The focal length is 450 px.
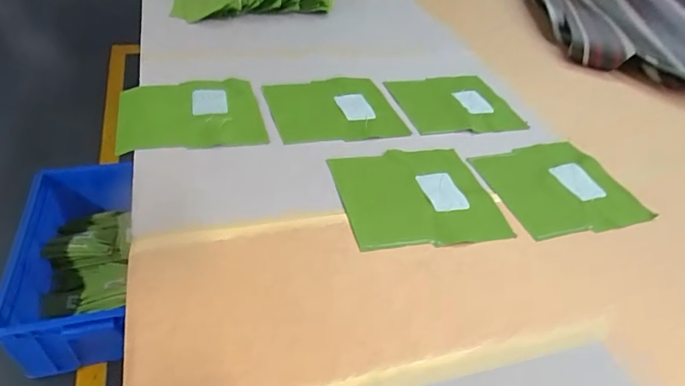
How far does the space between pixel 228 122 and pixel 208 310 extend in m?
0.26

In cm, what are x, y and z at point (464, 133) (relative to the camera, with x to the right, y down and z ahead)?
(15.9, -7.7, 58.9)

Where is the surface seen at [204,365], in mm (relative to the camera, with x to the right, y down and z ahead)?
(-99, 123, 325)

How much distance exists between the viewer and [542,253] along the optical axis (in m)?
0.45

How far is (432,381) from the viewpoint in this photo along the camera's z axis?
33.5cm

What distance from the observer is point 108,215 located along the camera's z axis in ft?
4.18

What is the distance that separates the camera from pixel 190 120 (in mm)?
539

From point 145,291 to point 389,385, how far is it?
0.665 feet

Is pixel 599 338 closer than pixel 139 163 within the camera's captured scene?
Yes

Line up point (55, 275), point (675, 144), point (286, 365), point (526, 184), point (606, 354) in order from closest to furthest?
point (286, 365) → point (606, 354) → point (526, 184) → point (675, 144) → point (55, 275)

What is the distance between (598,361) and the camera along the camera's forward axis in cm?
36.1

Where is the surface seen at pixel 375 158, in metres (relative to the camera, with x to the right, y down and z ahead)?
(0.039, -0.041, 0.531)

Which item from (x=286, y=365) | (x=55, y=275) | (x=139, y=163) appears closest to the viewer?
(x=286, y=365)

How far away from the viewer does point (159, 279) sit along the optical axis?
1.221ft

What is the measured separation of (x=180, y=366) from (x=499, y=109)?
51.9 cm

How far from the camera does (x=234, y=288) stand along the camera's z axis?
0.38m

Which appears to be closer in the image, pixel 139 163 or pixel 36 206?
pixel 139 163

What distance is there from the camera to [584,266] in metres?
0.44

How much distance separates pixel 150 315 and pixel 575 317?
350 millimetres

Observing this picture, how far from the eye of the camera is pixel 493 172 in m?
0.53

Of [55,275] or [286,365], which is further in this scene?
[55,275]

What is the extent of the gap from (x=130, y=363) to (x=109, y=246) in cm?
97.4

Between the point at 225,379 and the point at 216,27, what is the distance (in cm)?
60.9
